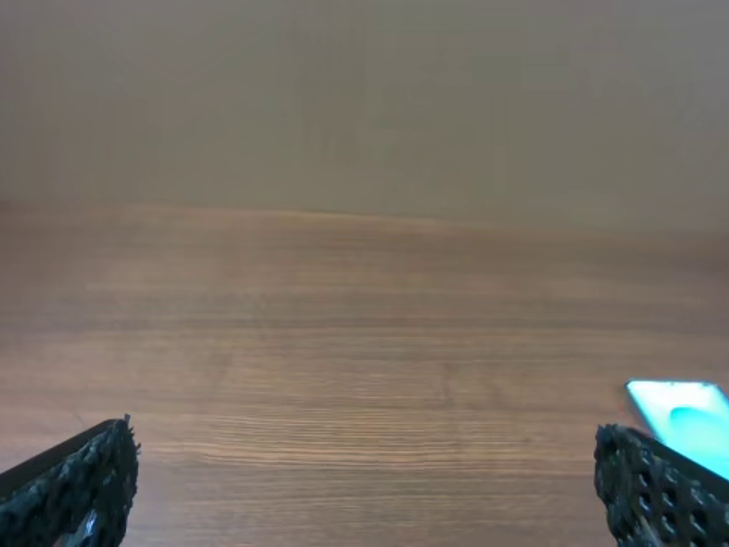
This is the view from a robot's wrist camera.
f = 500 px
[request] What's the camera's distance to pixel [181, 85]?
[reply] Its depth is about 21.9 in.
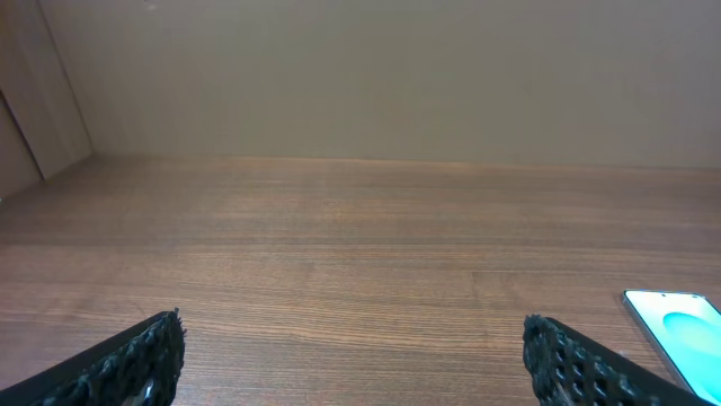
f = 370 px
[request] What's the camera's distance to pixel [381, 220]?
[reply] Its depth is about 18.3 in.
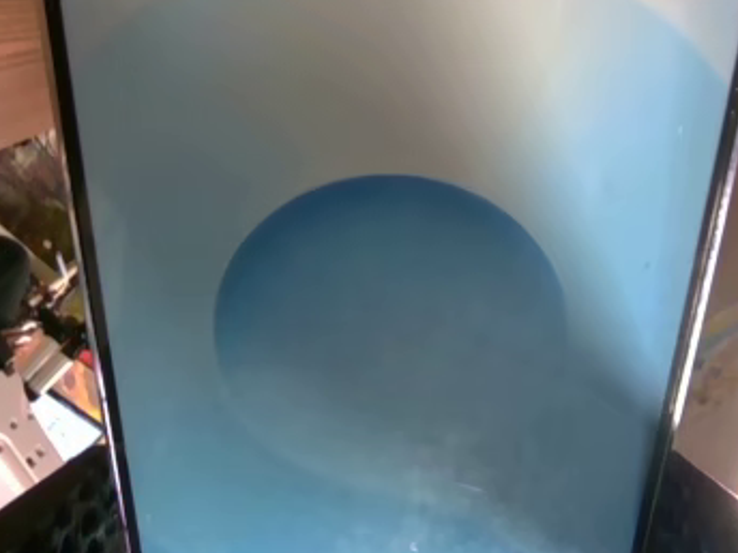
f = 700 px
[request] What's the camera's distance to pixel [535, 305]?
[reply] Its depth is about 3.1 in.
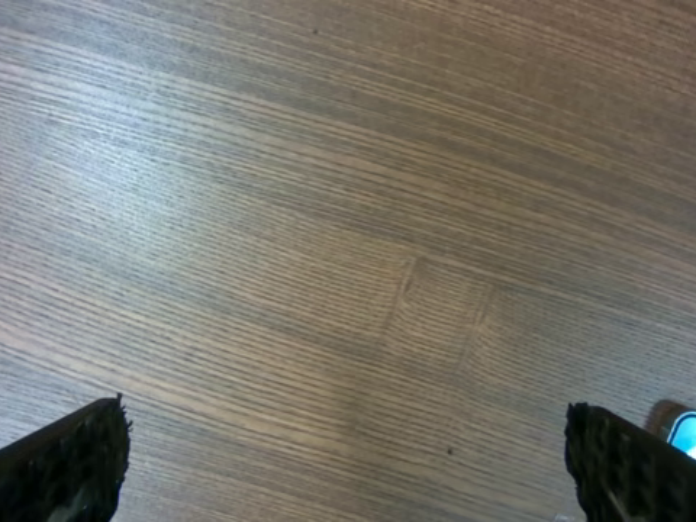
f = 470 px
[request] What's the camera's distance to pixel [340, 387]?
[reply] Its depth is about 8.2 in.
